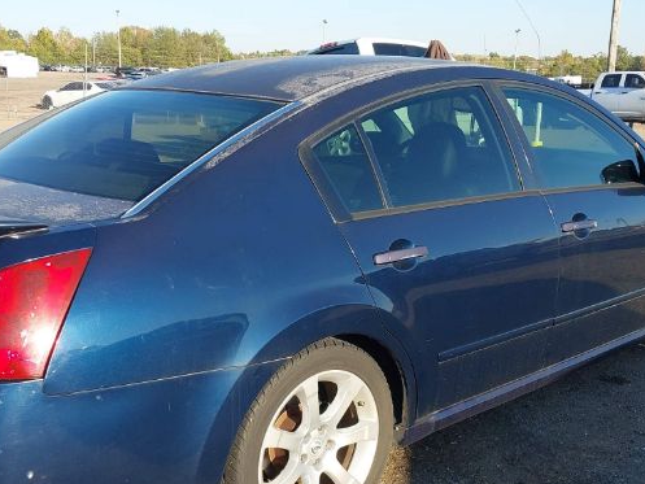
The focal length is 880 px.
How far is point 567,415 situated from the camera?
4.08 m

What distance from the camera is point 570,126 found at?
4199 mm

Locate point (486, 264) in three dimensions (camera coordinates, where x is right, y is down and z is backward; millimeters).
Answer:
(611, 84, -3305)

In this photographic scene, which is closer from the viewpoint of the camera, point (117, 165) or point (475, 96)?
point (117, 165)

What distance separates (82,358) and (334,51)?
45.4 feet

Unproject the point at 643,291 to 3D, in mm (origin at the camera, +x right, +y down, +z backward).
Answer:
(1551, 241, -4284)

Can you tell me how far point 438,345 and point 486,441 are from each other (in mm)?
853

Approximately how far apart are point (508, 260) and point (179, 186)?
1402mm

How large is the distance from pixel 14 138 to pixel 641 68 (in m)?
63.6

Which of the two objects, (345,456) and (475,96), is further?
(475,96)

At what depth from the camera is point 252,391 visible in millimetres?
2537

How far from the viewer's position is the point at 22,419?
2177 mm

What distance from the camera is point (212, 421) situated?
2.46 metres

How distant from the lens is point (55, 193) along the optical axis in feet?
9.12

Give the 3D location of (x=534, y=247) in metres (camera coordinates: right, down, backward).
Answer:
(0.84, 0.02, -3.53)

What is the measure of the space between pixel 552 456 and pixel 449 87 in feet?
5.17

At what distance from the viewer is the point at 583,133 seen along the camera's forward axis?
13.9 ft

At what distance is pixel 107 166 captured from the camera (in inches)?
117

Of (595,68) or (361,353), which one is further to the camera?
(595,68)

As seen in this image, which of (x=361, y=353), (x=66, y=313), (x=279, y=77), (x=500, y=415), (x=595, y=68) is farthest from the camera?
(x=595, y=68)

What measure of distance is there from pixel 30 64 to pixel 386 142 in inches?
2976

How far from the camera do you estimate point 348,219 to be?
9.55 feet

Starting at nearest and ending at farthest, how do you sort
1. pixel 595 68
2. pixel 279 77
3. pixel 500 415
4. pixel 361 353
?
pixel 361 353, pixel 279 77, pixel 500 415, pixel 595 68
